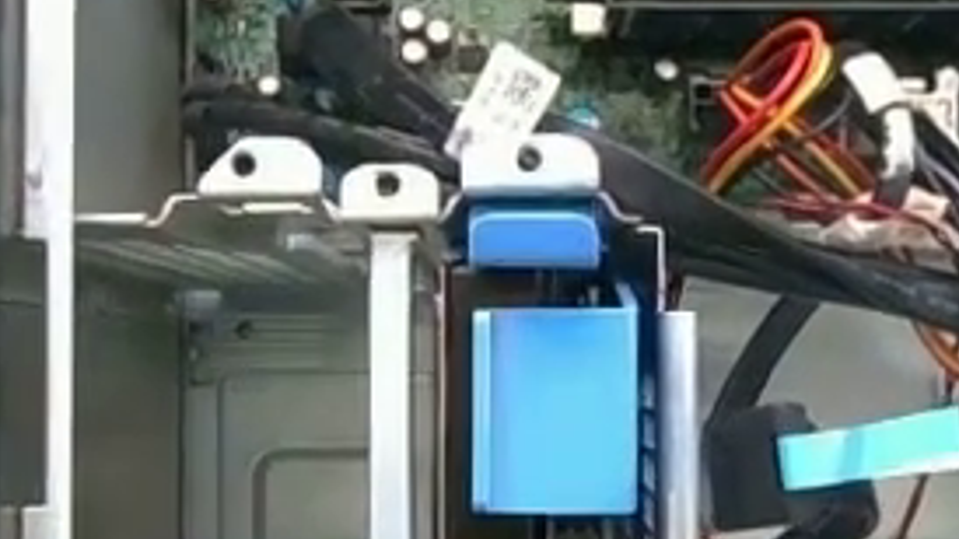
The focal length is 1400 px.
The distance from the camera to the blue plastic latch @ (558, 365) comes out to 17.7 cm.
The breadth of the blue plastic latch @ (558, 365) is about 2.1 cm.
